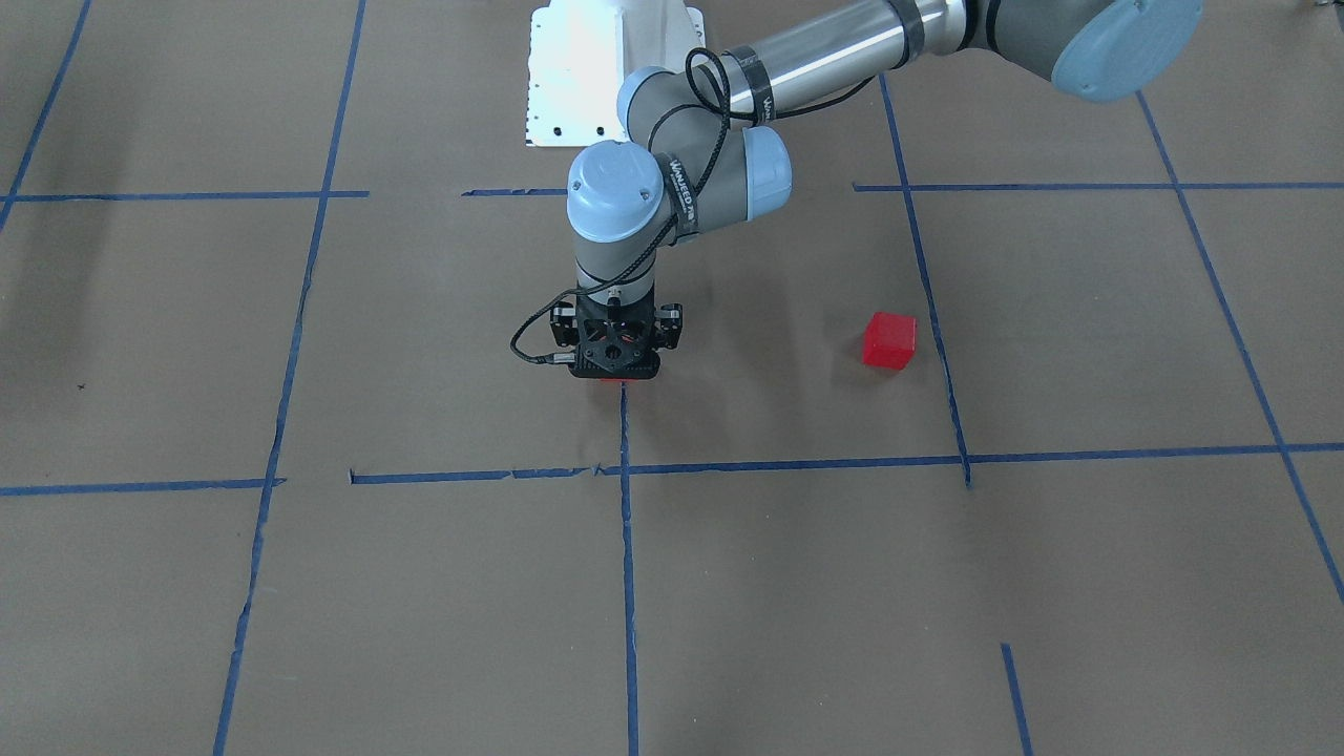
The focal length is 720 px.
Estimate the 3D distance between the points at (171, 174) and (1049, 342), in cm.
117.8
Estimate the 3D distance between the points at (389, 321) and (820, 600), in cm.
60.8
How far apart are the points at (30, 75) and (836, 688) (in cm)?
133.9
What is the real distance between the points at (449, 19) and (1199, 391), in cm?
117.5
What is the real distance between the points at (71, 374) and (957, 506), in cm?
104.4
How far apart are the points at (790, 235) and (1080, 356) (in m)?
0.40
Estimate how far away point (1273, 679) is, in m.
0.78
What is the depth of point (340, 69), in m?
1.06
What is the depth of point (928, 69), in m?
1.12
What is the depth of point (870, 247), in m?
0.97
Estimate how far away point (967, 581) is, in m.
0.80
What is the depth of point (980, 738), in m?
0.73
